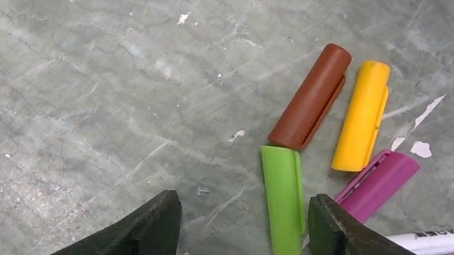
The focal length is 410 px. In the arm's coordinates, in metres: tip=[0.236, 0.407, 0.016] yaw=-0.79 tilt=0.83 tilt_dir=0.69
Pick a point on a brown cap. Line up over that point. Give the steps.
Brown cap: pixel (298, 124)
Going straight down, the gripper lands at: (242, 199)
Offset right in the image ~ 0.020 m
Offset up in the image ~ 0.028 m
Image right, in the arm's axes = (cos(yaw), sin(yaw)) = (cos(-0.79), sin(-0.79)) = (0.704, -0.710)
Image up, in the arm's axes = (-sin(yaw), cos(yaw)) = (0.710, 0.704)
Move = offset right * image right + offset up * image up = 0.020 * (0.704, -0.710) + 0.028 * (0.710, 0.704) = (0.034, 0.006) m
New position = tip + move = (0.236, 0.407) + (0.034, 0.006) = (0.270, 0.413) m
Length of the move = sqrt(0.034**2 + 0.006**2) = 0.035 m
Lined up already (within 0.02 m)? 0.035 >= 0.02, so no
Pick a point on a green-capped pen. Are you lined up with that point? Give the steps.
Green-capped pen: pixel (278, 158)
Going straight down, the gripper lands at: (242, 199)
Offset right in the image ~ 0.013 m
Offset up in the image ~ 0.017 m
Image right, in the arm's axes = (cos(yaw), sin(yaw)) = (cos(-0.79), sin(-0.79)) = (0.704, -0.710)
Image up, in the arm's axes = (-sin(yaw), cos(yaw)) = (0.710, 0.704)
Move = offset right * image right + offset up * image up = 0.013 * (0.704, -0.710) + 0.017 * (0.710, 0.704) = (0.021, 0.003) m
New position = tip + move = (0.236, 0.407) + (0.021, 0.003) = (0.257, 0.410) m
Length of the move = sqrt(0.021**2 + 0.003**2) = 0.021 m
Lined up (within 0.02 m)? 0.021 >= 0.02, so no
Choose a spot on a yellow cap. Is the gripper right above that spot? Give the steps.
Yellow cap: pixel (370, 94)
Going straight down, the gripper lands at: (242, 199)
Offset right in the image ~ 0.046 m
Offset up in the image ~ 0.040 m
Image right, in the arm's axes = (cos(yaw), sin(yaw)) = (cos(-0.79), sin(-0.79)) = (0.704, -0.710)
Image up, in the arm's axes = (-sin(yaw), cos(yaw)) = (0.710, 0.704)
Move = offset right * image right + offset up * image up = 0.046 * (0.704, -0.710) + 0.040 * (0.710, 0.704) = (0.061, -0.004) m
New position = tip + move = (0.236, 0.407) + (0.061, -0.004) = (0.297, 0.403) m
Length of the move = sqrt(0.061**2 + (-0.004)**2) = 0.061 m
Lined up (within 0.02 m)? 0.061 >= 0.02, so no
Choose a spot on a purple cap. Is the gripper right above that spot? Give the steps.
Purple cap: pixel (392, 167)
Going straight down, the gripper lands at: (242, 199)
Offset right in the image ~ 0.056 m
Offset up in the image ~ 0.012 m
Image right, in the arm's axes = (cos(yaw), sin(yaw)) = (cos(-0.79), sin(-0.79)) = (0.704, -0.710)
Image up, in the arm's axes = (-sin(yaw), cos(yaw)) = (0.710, 0.704)
Move = offset right * image right + offset up * image up = 0.056 * (0.704, -0.710) + 0.012 * (0.710, 0.704) = (0.048, -0.031) m
New position = tip + move = (0.236, 0.407) + (0.048, -0.031) = (0.284, 0.376) m
Length of the move = sqrt(0.048**2 + (-0.031)**2) = 0.057 m
Lined up (within 0.02 m)? 0.057 >= 0.02, so no
